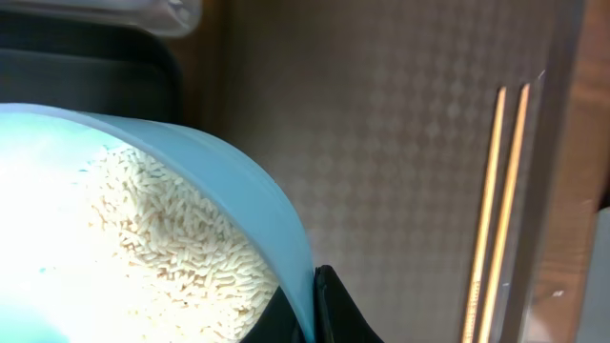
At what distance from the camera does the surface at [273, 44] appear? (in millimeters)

206 mm

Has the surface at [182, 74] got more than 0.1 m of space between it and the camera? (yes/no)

yes

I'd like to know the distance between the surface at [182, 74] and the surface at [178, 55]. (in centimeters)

1 cm

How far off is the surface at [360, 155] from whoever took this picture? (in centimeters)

23 cm

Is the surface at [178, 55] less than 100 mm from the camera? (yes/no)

no

